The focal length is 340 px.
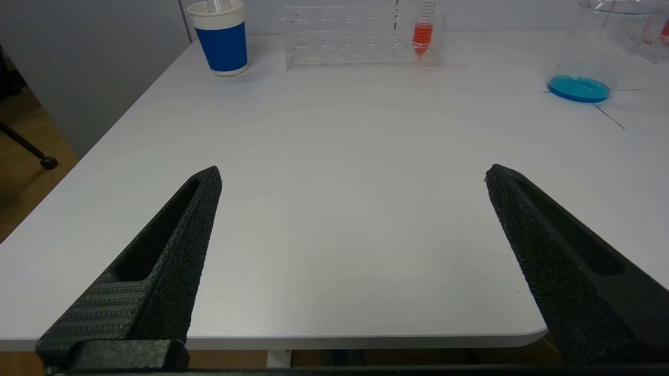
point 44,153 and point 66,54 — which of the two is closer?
point 66,54

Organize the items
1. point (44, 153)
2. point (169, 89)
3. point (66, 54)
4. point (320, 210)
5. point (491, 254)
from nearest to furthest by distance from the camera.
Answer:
point (491, 254)
point (320, 210)
point (169, 89)
point (66, 54)
point (44, 153)

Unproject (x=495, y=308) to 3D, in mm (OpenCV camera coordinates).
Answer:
(106, 80, 217)

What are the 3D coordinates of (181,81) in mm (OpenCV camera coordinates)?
(-227, -158, 507)

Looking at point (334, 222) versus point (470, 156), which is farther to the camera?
point (470, 156)

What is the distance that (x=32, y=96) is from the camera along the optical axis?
219.3cm

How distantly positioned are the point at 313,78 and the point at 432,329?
1.284ft

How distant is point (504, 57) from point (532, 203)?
1.772 feet

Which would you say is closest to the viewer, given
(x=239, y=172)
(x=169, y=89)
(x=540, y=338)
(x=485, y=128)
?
(x=540, y=338)

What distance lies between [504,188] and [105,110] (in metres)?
0.992

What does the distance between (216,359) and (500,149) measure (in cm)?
32.0

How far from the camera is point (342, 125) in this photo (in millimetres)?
394

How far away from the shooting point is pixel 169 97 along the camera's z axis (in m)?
0.465

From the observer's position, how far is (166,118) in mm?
421

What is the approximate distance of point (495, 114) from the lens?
15.86 inches

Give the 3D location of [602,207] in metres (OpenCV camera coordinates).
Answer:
(0.230, 0.018, 0.283)

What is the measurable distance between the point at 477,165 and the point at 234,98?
1.039 feet

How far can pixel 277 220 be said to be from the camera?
0.283 metres

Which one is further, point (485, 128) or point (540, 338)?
point (485, 128)

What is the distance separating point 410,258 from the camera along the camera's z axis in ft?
0.817

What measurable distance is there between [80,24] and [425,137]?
75.9 centimetres

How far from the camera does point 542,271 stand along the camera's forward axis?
88 millimetres

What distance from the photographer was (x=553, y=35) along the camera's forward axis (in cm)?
61.8
